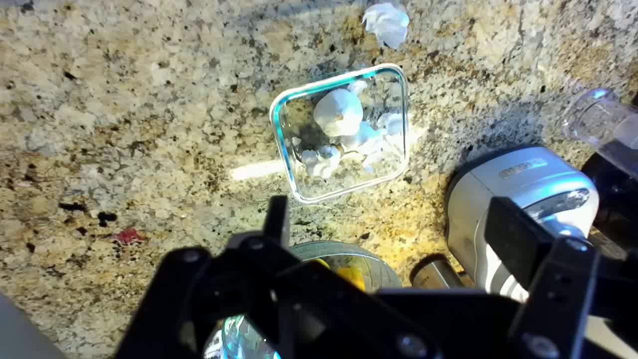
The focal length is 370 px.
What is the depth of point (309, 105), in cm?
47.7
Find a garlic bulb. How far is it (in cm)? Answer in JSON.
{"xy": [337, 115], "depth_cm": 44.2}
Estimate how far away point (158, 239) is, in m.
0.54
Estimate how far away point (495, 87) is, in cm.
54.2
